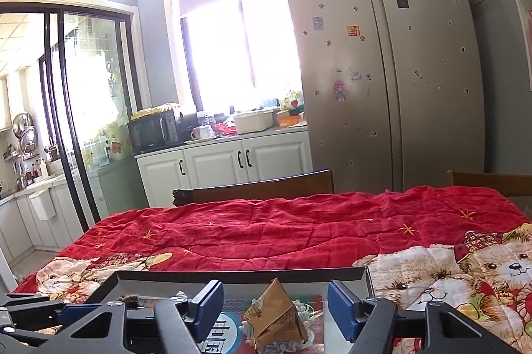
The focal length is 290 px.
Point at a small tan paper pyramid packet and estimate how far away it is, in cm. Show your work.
Location: (273, 316)
Endpoints: (252, 328), (296, 307)
Size in the image = √((296 - 252)² + (328 - 307)²) = 49 px
Physical size ≈ 3.9 cm
Depth = focal length · physical size / size in the image = 290 · 3.9 / 49 = 23.1 cm
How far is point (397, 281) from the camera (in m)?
0.30
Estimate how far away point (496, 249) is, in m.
0.30
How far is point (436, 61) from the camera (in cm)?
103.9
